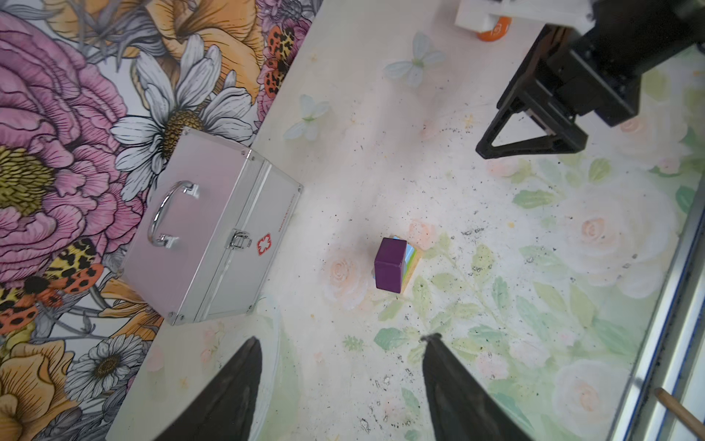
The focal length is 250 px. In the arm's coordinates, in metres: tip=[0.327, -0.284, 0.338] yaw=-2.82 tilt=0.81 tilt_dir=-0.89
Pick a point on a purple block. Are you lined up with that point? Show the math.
Purple block: at (393, 248)
Where the gripper would land if lowered vertically: (414, 305)
Gap right in the picture ≈ -0.009 m
Gap up in the picture ≈ 0.065 m
Picture right, in the arm's axes = (cos(yaw), sin(yaw)) = (cos(-2.82), sin(-2.82)) = (-0.949, -0.316)
Picture up, in the arm's axes = (-sin(yaw), cos(yaw)) = (0.316, -0.949)
Move = gap right * picture right + gap up * picture up = -0.009 * (-0.949, -0.316) + 0.065 * (0.316, -0.949) = (0.029, -0.059) m
Goal = tip + move = (0.327, -0.284) + (0.029, -0.059) = (0.356, -0.343) m
Length of the move = sqrt(0.029^2 + (-0.059)^2) = 0.066 m
Lined up (within 0.02 m)? 0.066 >= 0.02, so no
